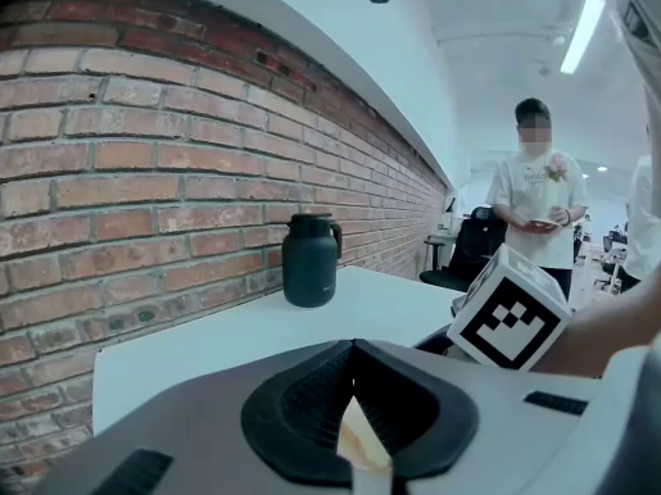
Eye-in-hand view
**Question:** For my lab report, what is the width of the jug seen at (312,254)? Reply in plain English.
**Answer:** Approximately 12.4 centimetres.

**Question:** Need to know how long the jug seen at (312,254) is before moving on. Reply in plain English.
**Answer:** That's around 21.2 centimetres.

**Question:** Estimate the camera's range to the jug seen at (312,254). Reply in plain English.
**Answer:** I'd say 41.5 centimetres.

